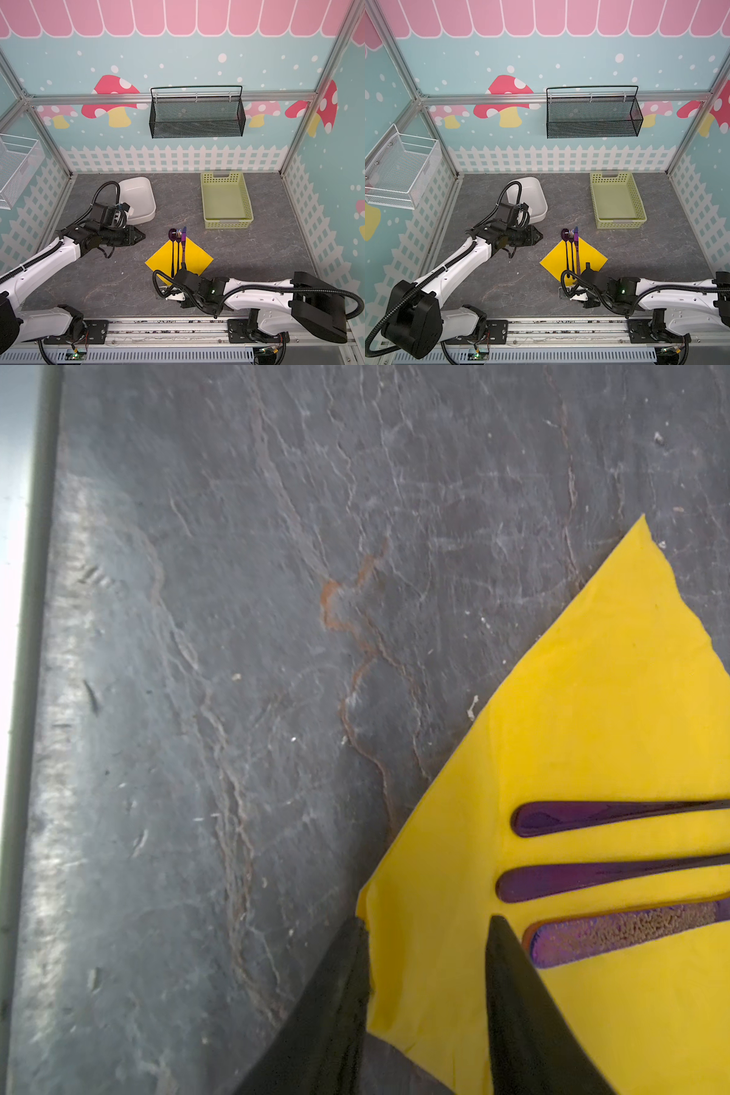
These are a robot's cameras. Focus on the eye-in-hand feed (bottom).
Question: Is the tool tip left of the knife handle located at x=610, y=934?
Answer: Yes.

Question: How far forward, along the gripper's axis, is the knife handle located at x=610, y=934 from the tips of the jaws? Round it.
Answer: 0.04 metres.

